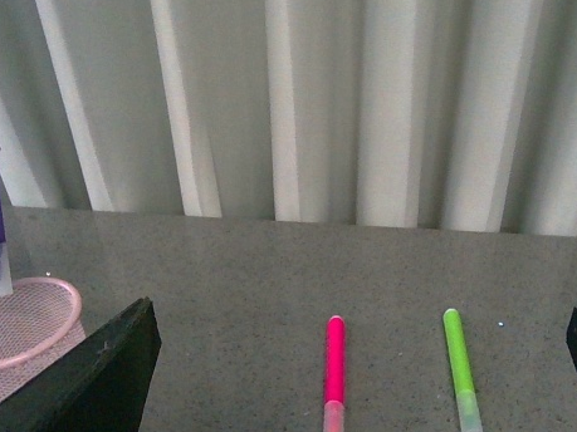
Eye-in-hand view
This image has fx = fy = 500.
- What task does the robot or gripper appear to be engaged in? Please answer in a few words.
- Tabletop pick-and-place of small objects
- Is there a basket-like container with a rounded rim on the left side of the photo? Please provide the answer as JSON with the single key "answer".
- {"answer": "yes"}
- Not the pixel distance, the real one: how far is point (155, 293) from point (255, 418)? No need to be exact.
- 8 in
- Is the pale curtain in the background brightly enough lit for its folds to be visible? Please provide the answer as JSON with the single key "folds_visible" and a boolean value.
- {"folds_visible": true}
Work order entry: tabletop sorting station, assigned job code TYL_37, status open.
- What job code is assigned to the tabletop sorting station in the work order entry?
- The assigned job code is TYL_37.
